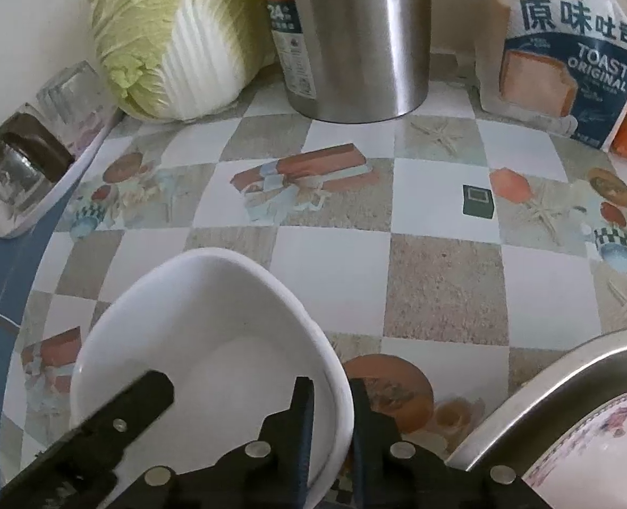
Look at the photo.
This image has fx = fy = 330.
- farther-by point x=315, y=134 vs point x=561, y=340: 108 millimetres
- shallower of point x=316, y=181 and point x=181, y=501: point x=181, y=501
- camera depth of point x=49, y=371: 180 millimetres
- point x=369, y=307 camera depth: 164 millimetres
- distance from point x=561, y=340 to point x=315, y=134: 218 millimetres
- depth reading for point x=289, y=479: 63 millimetres
